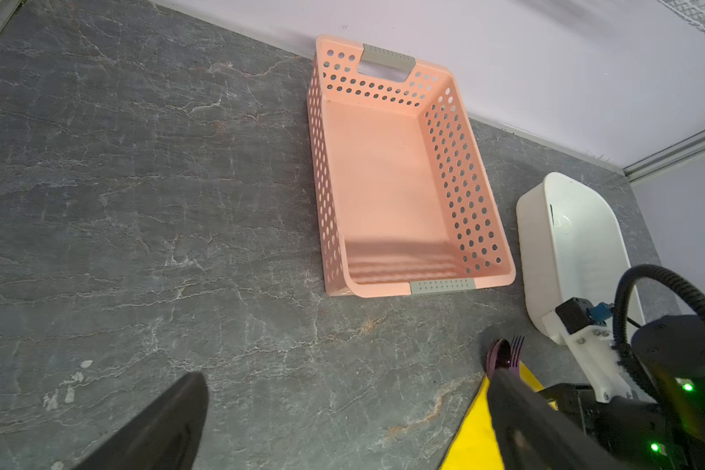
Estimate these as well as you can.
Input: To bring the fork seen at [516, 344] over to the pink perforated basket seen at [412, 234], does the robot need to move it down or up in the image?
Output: Up.
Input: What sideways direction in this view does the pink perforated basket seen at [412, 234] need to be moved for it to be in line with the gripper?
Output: Left.
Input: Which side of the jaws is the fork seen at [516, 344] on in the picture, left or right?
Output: Right.
